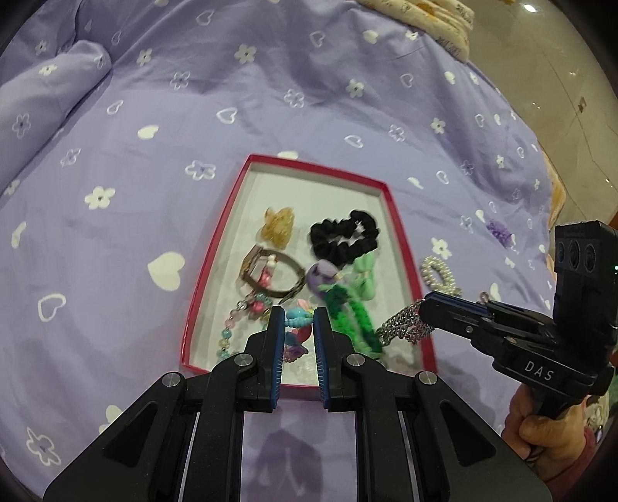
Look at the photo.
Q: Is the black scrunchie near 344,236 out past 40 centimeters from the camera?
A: no
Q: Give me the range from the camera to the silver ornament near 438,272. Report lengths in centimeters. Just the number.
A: 29.3
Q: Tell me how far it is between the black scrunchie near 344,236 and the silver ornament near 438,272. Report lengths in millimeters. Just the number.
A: 150
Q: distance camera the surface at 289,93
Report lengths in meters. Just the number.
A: 0.392
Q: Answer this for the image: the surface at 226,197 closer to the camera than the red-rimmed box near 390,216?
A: yes
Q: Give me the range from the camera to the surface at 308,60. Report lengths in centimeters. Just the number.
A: 35.8
